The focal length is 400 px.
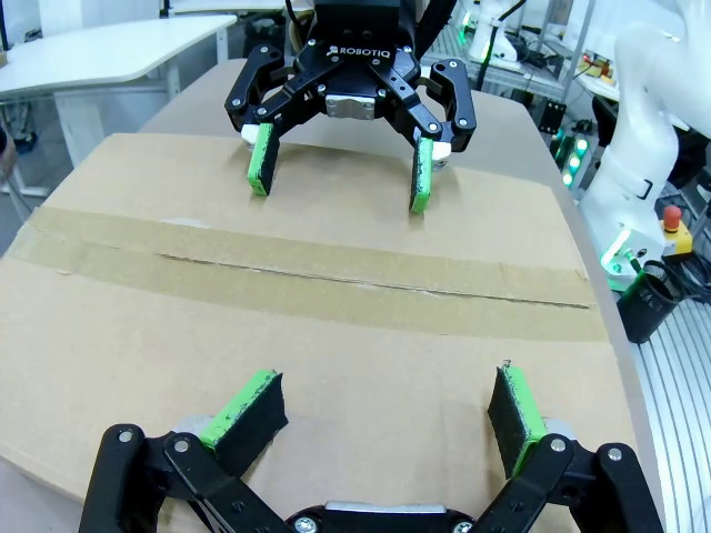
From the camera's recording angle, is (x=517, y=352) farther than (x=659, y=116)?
No

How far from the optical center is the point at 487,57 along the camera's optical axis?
1.218 m

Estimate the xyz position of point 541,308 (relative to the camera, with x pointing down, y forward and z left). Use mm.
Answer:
(18, 186, -92)

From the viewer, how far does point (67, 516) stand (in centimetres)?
16.8

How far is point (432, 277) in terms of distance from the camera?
0.191m

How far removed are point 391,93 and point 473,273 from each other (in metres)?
0.116

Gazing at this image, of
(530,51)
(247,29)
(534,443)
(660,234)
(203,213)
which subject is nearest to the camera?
(534,443)

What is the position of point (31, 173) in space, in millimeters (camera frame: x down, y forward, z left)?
(-588, 1800, 1935)

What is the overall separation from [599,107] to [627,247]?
1.583 m

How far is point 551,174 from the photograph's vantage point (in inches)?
19.58

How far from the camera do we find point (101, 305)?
0.163 metres

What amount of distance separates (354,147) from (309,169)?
0.827ft

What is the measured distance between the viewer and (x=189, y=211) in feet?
0.698

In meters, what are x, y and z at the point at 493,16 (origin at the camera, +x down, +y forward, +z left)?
(-1.073, 1.383, -0.578)

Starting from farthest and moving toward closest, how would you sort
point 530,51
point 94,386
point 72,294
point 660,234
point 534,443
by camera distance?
1. point 530,51
2. point 660,234
3. point 72,294
4. point 94,386
5. point 534,443

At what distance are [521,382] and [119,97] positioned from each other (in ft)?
5.321

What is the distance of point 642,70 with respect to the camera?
0.416 metres

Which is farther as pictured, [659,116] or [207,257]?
[659,116]

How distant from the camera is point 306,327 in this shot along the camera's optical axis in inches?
6.47

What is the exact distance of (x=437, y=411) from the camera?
141 millimetres

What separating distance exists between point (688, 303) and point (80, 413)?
0.855 m

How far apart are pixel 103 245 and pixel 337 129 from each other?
383 millimetres

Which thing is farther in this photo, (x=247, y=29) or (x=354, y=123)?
(x=247, y=29)
